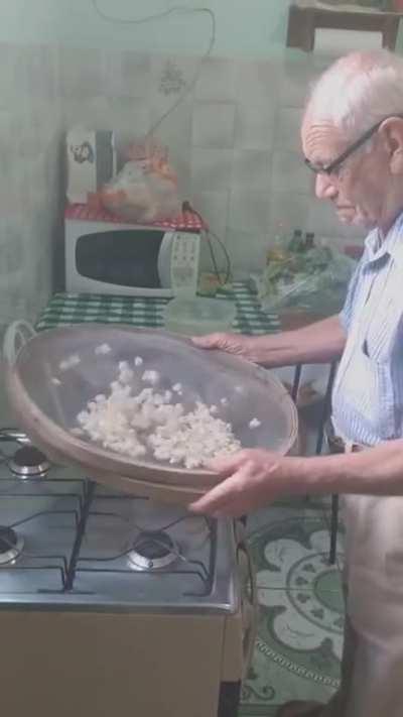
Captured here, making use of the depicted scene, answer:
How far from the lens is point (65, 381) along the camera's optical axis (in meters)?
1.12

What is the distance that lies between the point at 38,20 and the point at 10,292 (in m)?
0.77

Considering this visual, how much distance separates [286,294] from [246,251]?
351 mm

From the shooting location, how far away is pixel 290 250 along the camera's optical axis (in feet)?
7.61

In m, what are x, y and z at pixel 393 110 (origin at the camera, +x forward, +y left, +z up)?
(0.99, -0.26, 0.33)

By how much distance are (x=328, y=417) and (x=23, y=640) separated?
48.4 inches

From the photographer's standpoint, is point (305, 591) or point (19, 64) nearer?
point (19, 64)

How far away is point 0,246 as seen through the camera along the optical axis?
1.51 m

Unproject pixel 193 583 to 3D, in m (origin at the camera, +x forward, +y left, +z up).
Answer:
(0.94, 0.01, -0.29)

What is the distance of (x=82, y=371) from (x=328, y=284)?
1159 mm

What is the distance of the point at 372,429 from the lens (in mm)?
1120

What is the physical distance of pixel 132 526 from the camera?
104 centimetres

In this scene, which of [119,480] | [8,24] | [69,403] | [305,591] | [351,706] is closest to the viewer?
[119,480]

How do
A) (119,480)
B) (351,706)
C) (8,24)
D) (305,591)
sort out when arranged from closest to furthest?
1. (119,480)
2. (351,706)
3. (8,24)
4. (305,591)

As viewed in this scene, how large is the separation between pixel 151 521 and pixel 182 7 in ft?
5.46

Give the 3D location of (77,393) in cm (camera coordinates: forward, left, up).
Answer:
(111, 19, -5)

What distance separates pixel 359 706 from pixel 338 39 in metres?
1.76

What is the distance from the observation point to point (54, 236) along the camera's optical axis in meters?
2.25

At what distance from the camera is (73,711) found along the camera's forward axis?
98 cm

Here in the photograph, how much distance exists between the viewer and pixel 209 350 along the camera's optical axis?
128 centimetres

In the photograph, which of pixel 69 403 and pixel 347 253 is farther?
pixel 347 253

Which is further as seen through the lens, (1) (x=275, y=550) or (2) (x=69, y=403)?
(1) (x=275, y=550)

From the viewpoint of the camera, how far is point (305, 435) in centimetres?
211
